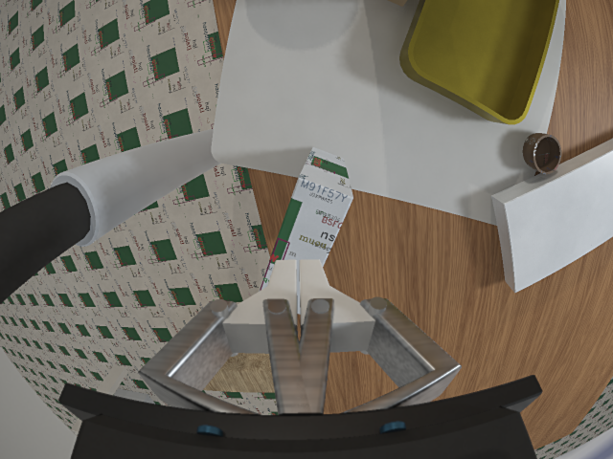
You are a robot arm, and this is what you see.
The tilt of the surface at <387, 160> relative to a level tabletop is 0°.
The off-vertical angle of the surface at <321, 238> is 90°.
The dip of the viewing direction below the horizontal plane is 67°.
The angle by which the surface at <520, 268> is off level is 0°.
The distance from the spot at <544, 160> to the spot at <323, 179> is 9in.
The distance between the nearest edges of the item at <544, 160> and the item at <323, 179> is 7in.
